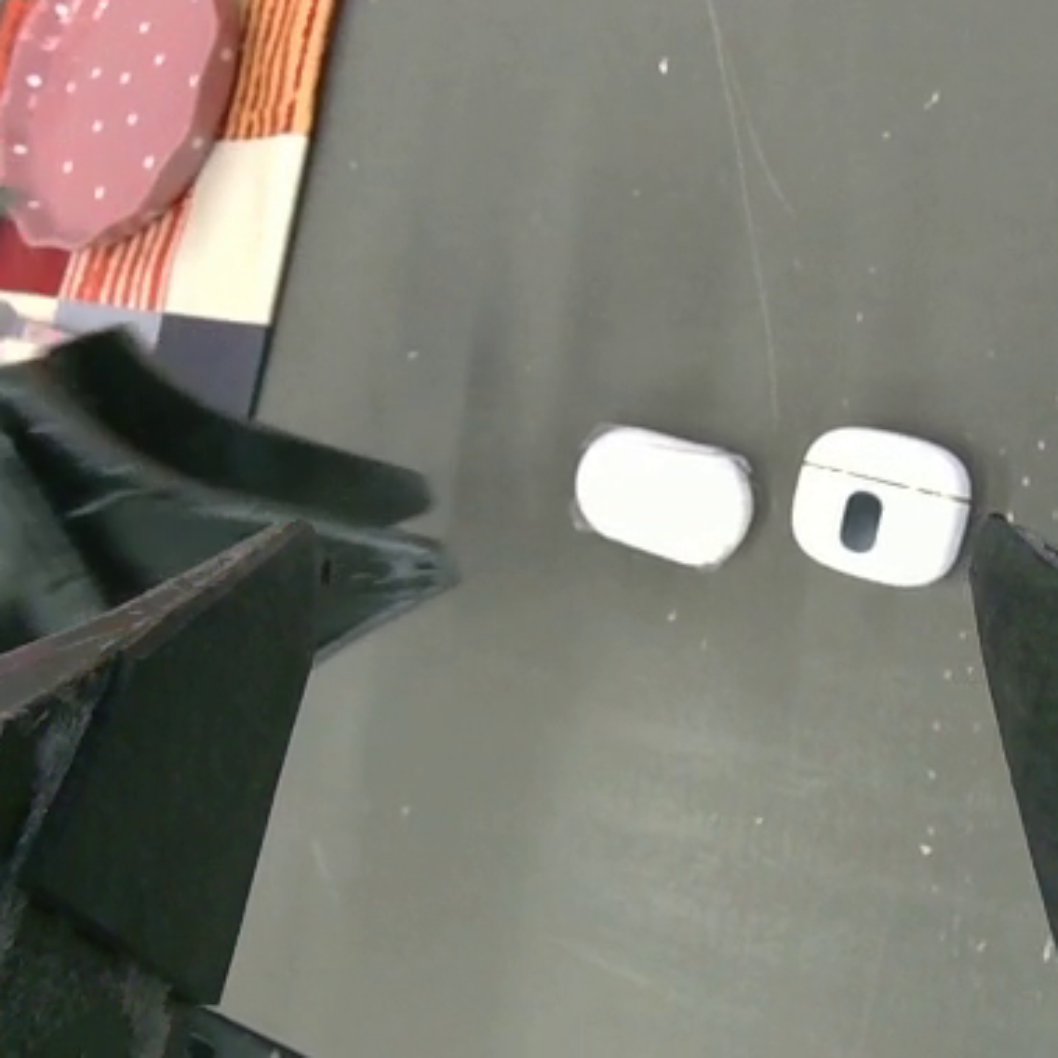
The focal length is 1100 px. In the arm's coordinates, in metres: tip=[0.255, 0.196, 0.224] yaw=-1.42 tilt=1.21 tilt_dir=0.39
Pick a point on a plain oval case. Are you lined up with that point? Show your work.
Plain oval case: pixel (662, 495)
Going straight down, the gripper lands at: (1023, 630)
Gap right in the image ≈ -0.109 m
Gap up in the image ≈ 0.046 m
Image right, in the arm's axes = (cos(yaw), sin(yaw)) = (cos(-1.42), sin(-1.42)) = (0.150, -0.989)
Image up, in the arm's axes = (-sin(yaw), cos(yaw)) = (0.989, 0.150)
Move = gap right × image right + gap up × image up = -0.109 × (0.150, -0.989) + 0.046 × (0.989, 0.150) = (0.029, 0.115) m
New position = tip + move = (0.255, 0.196) + (0.029, 0.115) = (0.284, 0.311) m
Distance to move = √(0.029² + 0.115²) = 0.119 m
Lined up (within 0.02 m)? 0.119 ≥ 0.02, so no
